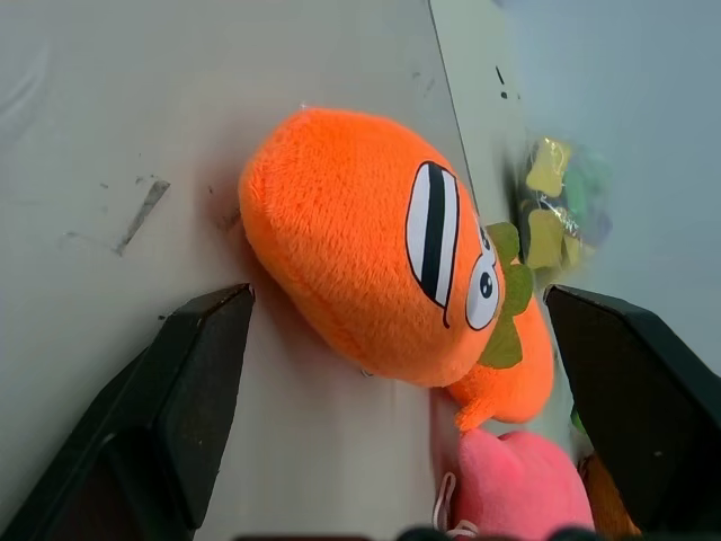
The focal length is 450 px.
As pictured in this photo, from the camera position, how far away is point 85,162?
80 millimetres

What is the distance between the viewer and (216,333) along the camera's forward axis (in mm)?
81

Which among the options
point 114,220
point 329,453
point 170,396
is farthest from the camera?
point 329,453

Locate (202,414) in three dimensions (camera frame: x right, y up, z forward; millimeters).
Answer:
(-26, -23, 72)

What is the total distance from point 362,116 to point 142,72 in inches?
2.10

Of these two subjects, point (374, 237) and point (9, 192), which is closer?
point (9, 192)

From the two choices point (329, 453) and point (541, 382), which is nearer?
point (329, 453)

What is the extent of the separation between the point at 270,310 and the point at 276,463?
3.8 cm

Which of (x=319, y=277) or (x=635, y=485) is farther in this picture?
(x=319, y=277)

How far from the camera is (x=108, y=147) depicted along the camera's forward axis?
0.085 metres

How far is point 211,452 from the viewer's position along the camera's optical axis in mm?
75

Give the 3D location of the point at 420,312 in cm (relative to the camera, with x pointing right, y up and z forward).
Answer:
(1.6, -1.0, 11.7)

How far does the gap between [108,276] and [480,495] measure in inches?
6.64

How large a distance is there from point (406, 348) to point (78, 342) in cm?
7.7

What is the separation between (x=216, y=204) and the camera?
0.103 meters

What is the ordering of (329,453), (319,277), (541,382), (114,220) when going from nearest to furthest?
1. (114,220)
2. (319,277)
3. (329,453)
4. (541,382)

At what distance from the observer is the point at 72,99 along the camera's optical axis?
80 mm

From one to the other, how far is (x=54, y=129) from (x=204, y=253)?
0.117 feet

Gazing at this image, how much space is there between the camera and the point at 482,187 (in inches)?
14.02

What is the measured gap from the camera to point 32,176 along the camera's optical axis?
0.072m

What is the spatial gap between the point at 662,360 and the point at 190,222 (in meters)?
0.092

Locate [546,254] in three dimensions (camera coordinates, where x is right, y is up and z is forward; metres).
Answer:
(0.188, 0.019, 0.447)

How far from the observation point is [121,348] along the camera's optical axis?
3.13 inches
